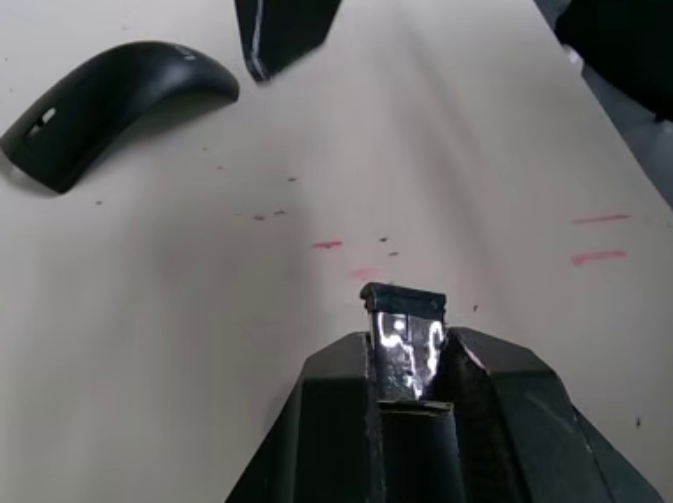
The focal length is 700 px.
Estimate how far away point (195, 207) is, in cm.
28.6
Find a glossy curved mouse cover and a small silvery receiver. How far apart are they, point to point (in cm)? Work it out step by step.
Glossy curved mouse cover: pixel (115, 108), depth ~ 30.7 cm
Small silvery receiver: pixel (405, 339), depth ~ 10.2 cm
Gap in the image plane ~ 14.0 cm
Depth gap = 30.7 - 10.2 = 20.5 cm
Straight-line distance = sqrt(gap in the image plane**2 + depth gap**2) = sqrt(14.0**2 + 20.5**2) = 24.8 cm
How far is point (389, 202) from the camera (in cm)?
28.2
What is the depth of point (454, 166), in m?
0.30
